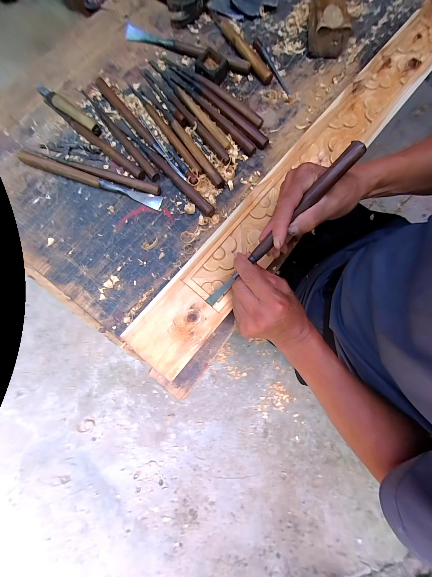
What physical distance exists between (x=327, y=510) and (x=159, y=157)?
1079 mm

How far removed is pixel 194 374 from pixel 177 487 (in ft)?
2.092

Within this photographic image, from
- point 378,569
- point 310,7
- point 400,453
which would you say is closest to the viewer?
point 400,453

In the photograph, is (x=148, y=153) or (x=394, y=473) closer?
(x=394, y=473)

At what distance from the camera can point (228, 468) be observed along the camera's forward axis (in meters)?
0.686

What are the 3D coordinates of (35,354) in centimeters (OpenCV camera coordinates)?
(-64.9, 23.8, 75.4)

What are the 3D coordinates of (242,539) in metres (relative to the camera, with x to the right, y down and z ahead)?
(0.080, 0.773, 0.648)

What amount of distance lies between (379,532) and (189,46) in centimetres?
136.9

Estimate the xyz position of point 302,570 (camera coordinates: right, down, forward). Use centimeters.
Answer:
(25.8, 84.1, 62.7)

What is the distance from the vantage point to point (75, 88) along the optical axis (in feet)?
1.309

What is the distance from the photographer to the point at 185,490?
0.681 m

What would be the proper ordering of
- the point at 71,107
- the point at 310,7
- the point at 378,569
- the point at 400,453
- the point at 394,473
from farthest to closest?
1. the point at 378,569
2. the point at 310,7
3. the point at 71,107
4. the point at 400,453
5. the point at 394,473

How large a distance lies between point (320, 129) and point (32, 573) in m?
1.388

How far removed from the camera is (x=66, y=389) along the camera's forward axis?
2.416ft

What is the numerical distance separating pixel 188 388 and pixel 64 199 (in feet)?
1.247

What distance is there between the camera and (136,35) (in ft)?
1.346

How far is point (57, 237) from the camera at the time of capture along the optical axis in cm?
35.4

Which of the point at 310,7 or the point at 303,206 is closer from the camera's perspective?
the point at 303,206

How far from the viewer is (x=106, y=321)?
1.087ft

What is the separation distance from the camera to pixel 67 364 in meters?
0.753

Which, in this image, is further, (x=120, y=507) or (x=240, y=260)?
(x=120, y=507)

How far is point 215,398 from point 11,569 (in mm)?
795

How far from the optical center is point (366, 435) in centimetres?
26.1
